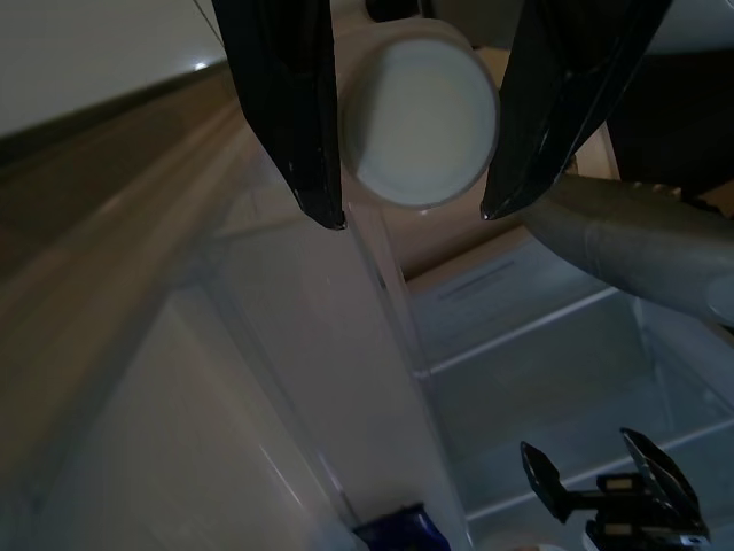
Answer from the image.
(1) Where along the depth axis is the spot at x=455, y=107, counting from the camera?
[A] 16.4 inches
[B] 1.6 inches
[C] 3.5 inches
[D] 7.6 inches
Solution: [C] 3.5 inches
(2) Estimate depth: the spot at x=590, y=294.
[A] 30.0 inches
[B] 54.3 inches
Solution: [A] 30.0 inches
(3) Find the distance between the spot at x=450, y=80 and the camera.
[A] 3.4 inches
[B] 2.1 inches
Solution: [A] 3.4 inches
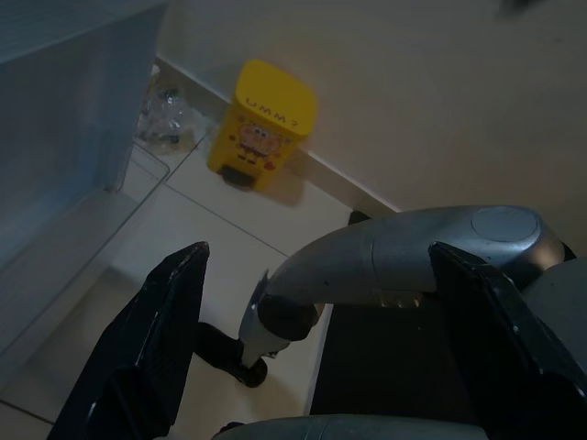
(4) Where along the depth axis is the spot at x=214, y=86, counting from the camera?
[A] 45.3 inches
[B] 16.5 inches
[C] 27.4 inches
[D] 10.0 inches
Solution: [A] 45.3 inches
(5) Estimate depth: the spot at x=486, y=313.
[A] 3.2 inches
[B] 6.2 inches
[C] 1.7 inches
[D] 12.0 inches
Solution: [A] 3.2 inches
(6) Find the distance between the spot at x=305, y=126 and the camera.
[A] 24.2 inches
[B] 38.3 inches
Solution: [B] 38.3 inches
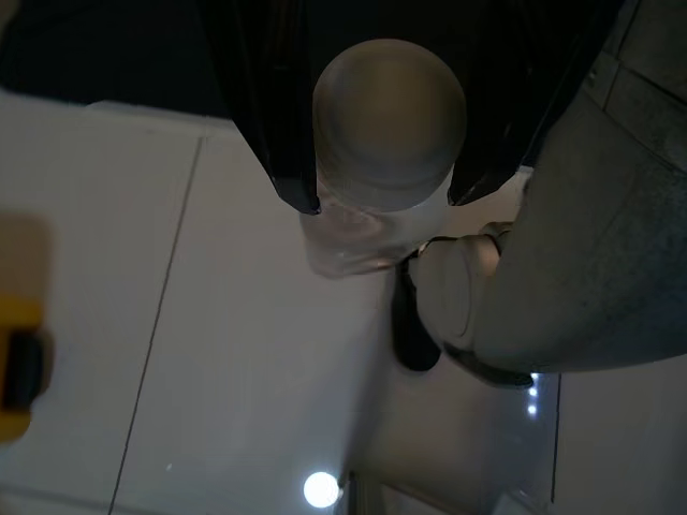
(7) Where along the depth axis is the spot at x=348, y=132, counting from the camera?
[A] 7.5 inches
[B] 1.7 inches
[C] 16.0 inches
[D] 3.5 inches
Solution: [D] 3.5 inches
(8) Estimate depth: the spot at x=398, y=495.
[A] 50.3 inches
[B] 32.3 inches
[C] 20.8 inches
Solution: [C] 20.8 inches
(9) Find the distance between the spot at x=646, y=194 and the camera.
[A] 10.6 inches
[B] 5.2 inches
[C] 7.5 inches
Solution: [B] 5.2 inches
